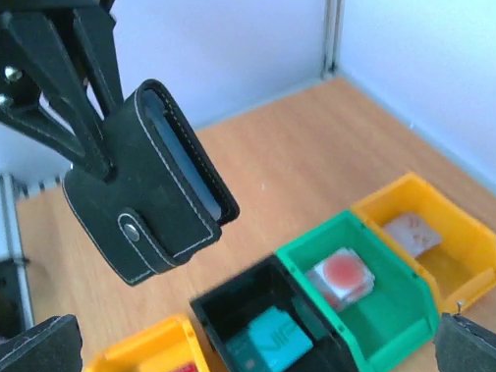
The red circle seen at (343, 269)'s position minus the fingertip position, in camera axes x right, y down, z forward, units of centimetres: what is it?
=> (11.6, 5.7, 41.4)
